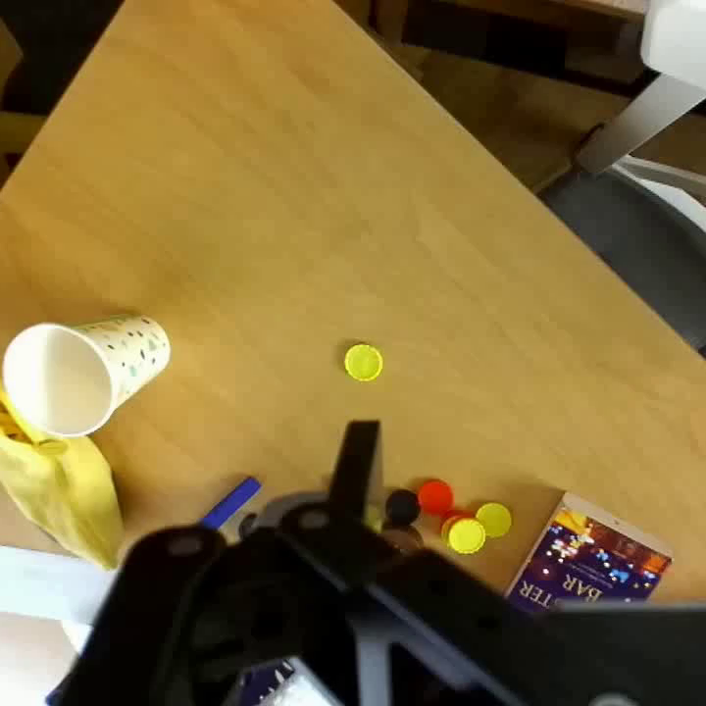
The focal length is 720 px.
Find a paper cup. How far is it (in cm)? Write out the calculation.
Position in the image: (79, 369)
Edges: (83, 324), (92, 432)
Size in the image = √((92 − 83)² + (432 − 324)²) = 108 px
Actual size ≈ 8.3 cm
Distance from the camera = focal length × actual size ÷ size in the image = 720 × 8.3 ÷ 108 = 55.3 cm
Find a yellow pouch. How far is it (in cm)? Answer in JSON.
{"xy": [53, 472], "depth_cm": 64.3}
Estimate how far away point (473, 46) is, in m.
1.202
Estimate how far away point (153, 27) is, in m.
0.575
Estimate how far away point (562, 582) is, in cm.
61.4
